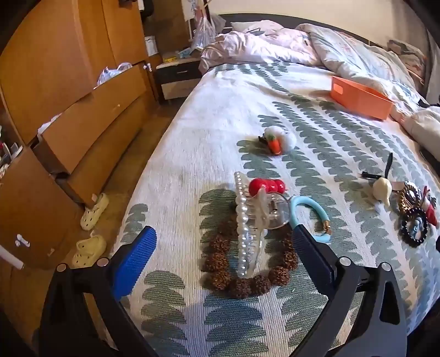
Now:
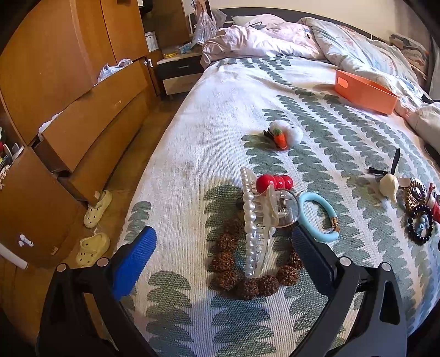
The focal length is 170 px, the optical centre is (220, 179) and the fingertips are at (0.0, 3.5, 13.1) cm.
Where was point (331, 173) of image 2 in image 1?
[324, 177]
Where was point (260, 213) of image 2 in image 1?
[253, 215]
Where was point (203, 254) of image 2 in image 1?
[197, 254]
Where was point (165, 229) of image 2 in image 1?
[161, 230]
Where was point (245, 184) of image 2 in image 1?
[238, 187]
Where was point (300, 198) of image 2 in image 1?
[292, 202]
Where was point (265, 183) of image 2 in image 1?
[257, 187]
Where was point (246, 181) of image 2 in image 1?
[239, 185]
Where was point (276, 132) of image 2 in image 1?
[270, 138]
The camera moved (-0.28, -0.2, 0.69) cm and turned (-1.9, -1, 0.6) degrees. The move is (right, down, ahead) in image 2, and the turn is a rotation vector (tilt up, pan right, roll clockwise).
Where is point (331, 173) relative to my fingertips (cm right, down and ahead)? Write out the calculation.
Match in image 1: (324, 177)
Lens distortion: too large to triangulate
Depth ≈ 19.8 cm
Right of the camera ≈ 15.2 cm
Down from the camera ≈ -0.8 cm
From the fingertips = (right, down, depth) − fingertips = (15.2, -0.8, 19.8) − (0.0, 3.5, 13.1) = (15.2, -4.3, 6.7) cm
Between the fingers? no
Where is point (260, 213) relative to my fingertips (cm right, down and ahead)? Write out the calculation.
Match in image 1: (253, 215)
Lens distortion: small
Without the rotation = (253, 215) rotated by (1.9, 1, -0.6) degrees = (256, 209)
Disparity in x = 256 − 260 = -4 px, too small to triangulate
Depth ≈ 13.4 cm
Right of the camera = (x − centre x) × depth / focal length = (260 − 220) × 13.4 / 170 = 3.2 cm
Down from the camera = (y − centre y) × depth / focal length = (213 − 179) × 13.4 / 170 = 2.7 cm
From the fingertips = (right, down, depth) − fingertips = (3.2, 2.7, 13.4) − (0.0, 3.5, 13.1) = (3.2, -0.8, 0.3) cm
Between the fingers? maybe
